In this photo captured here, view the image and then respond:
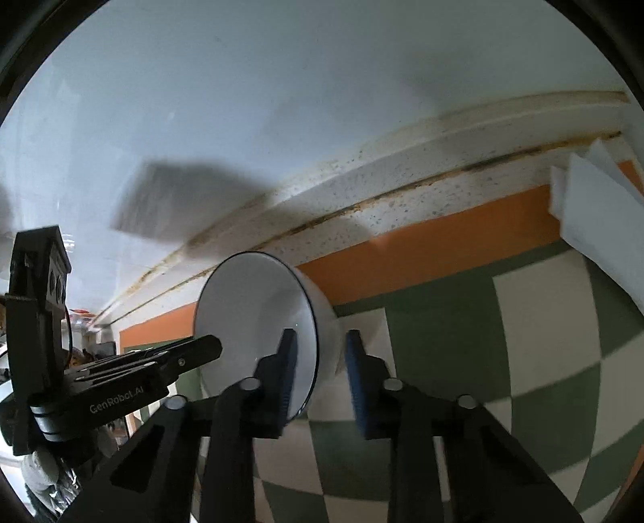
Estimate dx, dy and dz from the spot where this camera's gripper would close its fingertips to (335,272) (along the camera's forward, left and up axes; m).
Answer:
(0.046, -0.009, 0.037)

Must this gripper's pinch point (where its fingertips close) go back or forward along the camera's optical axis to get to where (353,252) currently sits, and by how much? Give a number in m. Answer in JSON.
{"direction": "forward", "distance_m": 0.041}

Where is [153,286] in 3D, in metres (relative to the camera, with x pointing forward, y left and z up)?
(0.274, 0.221, -0.018)

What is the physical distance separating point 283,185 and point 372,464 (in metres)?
0.203

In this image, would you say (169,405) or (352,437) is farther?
(352,437)

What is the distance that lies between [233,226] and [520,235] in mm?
200

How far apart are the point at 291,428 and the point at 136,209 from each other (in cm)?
20.6

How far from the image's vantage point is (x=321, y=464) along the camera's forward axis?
0.499 ft

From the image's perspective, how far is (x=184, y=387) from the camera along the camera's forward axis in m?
0.253

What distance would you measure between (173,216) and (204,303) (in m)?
0.071

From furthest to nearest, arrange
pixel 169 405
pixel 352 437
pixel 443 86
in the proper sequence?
pixel 352 437 → pixel 443 86 → pixel 169 405

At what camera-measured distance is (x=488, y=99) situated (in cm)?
8.7

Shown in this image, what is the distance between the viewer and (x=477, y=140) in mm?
109

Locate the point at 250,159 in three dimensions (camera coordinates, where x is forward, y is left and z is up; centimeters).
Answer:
(12.7, 4.0, 6.4)

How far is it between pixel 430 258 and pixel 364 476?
6.37 inches

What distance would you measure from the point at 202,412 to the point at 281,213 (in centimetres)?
13.8

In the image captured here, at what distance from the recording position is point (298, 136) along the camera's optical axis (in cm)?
11.6

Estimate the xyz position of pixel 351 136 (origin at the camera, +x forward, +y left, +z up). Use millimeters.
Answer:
(121, -17, 74)

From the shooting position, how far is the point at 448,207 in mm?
140

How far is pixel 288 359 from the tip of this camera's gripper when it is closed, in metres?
0.034

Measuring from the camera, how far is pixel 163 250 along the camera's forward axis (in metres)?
0.213

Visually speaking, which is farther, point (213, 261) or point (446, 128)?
point (213, 261)

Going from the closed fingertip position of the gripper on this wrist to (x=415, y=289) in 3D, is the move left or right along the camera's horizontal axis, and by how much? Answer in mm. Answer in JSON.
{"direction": "right", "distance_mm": 57}

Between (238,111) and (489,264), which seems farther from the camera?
(489,264)

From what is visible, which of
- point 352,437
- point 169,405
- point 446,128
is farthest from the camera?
point 352,437

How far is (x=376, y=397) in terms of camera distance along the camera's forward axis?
0.252 feet

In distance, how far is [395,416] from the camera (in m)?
0.069
